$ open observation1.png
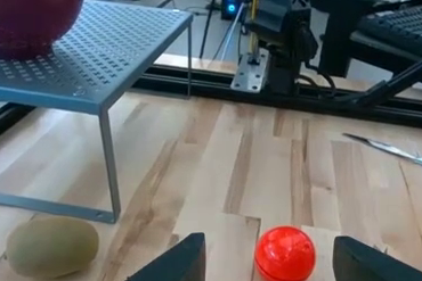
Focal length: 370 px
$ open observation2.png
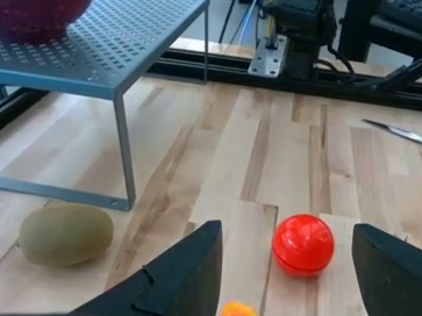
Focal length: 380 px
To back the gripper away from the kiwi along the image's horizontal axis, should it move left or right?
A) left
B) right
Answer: B)
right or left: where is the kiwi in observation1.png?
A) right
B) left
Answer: B)
